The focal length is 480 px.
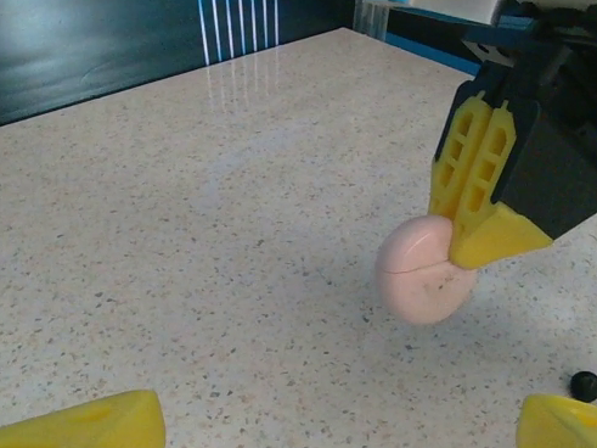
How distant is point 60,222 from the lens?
35.4cm

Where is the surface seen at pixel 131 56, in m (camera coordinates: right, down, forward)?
(-0.175, -0.176, 0.518)

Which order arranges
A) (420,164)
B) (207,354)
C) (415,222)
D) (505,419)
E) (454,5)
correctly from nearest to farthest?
1. (454,5)
2. (415,222)
3. (505,419)
4. (207,354)
5. (420,164)

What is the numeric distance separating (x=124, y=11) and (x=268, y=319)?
1.225 ft

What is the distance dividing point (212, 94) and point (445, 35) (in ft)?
1.152

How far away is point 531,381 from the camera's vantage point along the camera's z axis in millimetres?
252

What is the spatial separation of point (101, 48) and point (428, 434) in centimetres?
46.6

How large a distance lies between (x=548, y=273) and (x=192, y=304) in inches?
9.53

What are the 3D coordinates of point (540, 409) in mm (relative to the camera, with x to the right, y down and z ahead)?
(42, 32, 78)

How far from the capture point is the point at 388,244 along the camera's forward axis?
0.654 ft

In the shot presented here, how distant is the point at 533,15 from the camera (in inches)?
7.36

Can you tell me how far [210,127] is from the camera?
1.533ft

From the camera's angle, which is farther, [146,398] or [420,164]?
[420,164]

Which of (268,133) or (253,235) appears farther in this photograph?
(268,133)

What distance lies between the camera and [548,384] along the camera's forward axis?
0.250 metres

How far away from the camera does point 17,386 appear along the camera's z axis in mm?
252

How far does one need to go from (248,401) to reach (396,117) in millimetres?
345

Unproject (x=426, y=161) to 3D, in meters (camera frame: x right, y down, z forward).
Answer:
(0.117, -0.057, 0.427)

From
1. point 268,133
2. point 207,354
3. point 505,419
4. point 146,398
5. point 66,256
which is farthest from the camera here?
point 268,133

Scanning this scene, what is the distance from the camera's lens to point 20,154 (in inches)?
16.66

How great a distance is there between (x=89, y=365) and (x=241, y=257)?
0.114 meters

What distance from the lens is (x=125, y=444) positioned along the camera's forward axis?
0.253 ft
